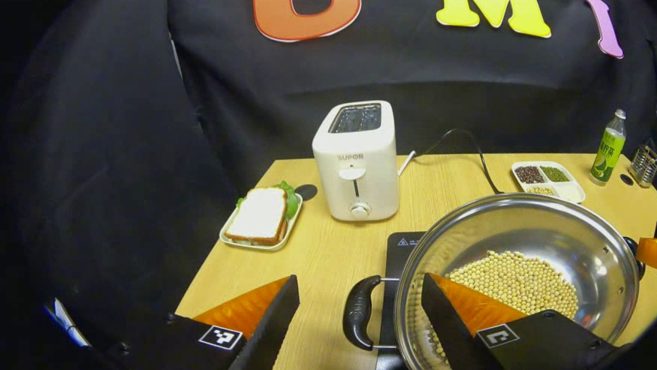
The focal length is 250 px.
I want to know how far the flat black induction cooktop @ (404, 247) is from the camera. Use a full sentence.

From the lens, the flat black induction cooktop @ (404, 247) is about 251 mm away.

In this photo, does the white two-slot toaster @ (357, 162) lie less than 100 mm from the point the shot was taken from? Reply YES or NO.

NO

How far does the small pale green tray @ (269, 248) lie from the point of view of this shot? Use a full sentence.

Relative to the camera, the small pale green tray @ (269, 248) sits at a depth of 373 mm.

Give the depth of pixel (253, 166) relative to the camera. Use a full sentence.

Pixel (253, 166) has a depth from the camera of 769 mm.

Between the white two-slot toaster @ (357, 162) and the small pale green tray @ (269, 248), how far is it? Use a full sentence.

The distance from the small pale green tray @ (269, 248) to the white two-slot toaster @ (357, 162) is 212 mm.

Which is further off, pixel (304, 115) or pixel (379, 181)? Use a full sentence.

Of the two, pixel (304, 115) and pixel (379, 181), the farther is pixel (304, 115).

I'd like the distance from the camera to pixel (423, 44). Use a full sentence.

From the viewpoint of this photo, pixel (423, 44) is 438 mm away.

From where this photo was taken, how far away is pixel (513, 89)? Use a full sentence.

From the look of it, pixel (513, 89) is 442 mm from the camera.

